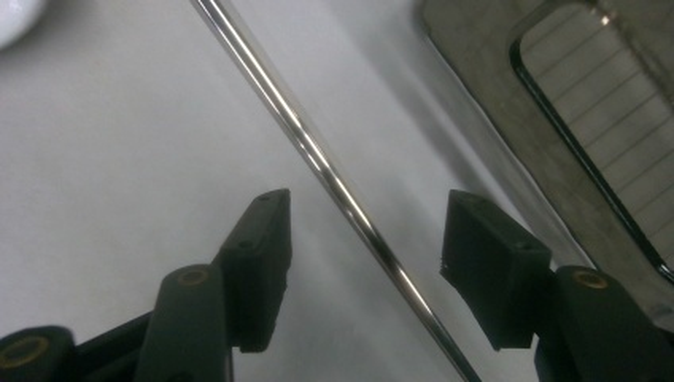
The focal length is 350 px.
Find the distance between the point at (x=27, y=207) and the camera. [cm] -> That's 12.1 centimetres.
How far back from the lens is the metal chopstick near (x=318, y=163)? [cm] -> It's 12.4 centimetres away.
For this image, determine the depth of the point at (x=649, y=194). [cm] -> I'd estimate 12.5 centimetres.
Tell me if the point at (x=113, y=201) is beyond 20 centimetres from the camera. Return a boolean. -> False
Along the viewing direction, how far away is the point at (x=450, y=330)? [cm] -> 12.8 centimetres or so.
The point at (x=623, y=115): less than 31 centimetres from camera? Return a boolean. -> True
